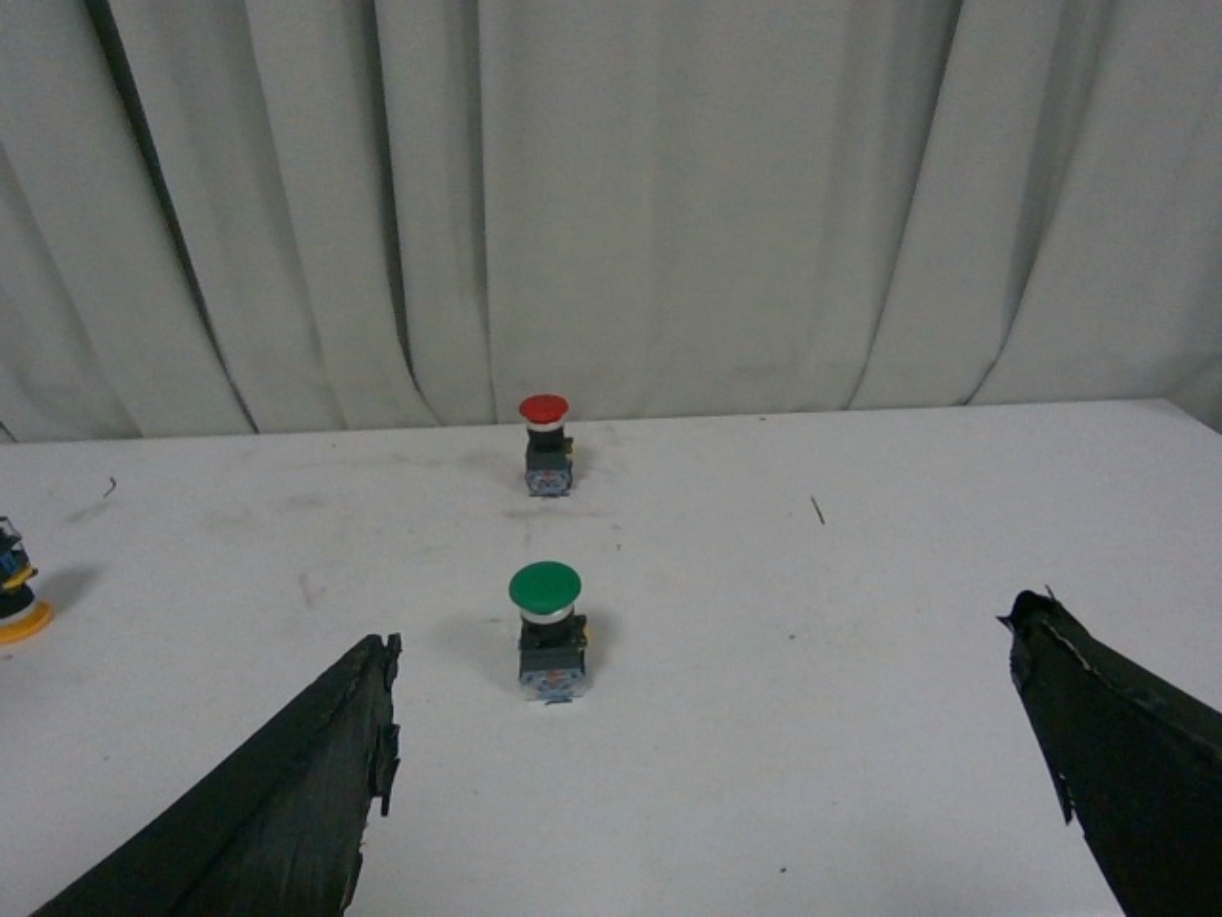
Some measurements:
**How wide should I open the fingers to get around the green button at pixel (545, 587)? Round it.**
4 cm

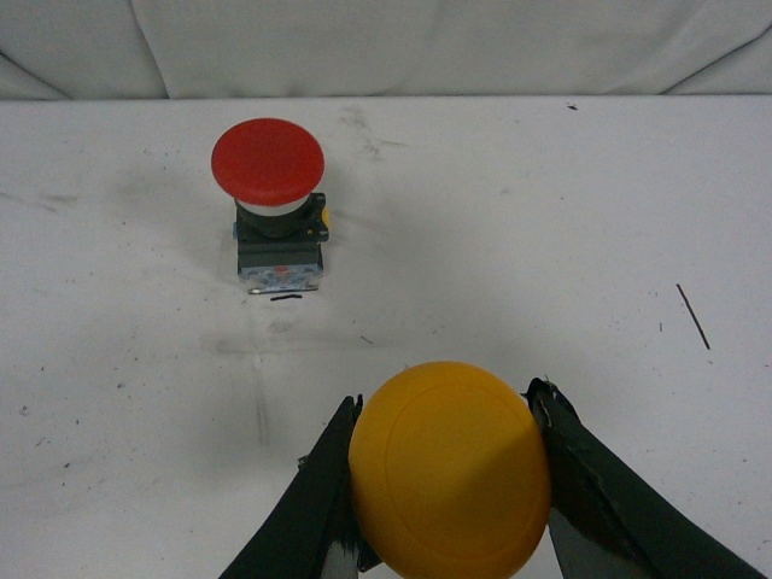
**How wide should I open the fingers to get around the red-capped button at pixel (267, 159)? Round it.**
4 cm

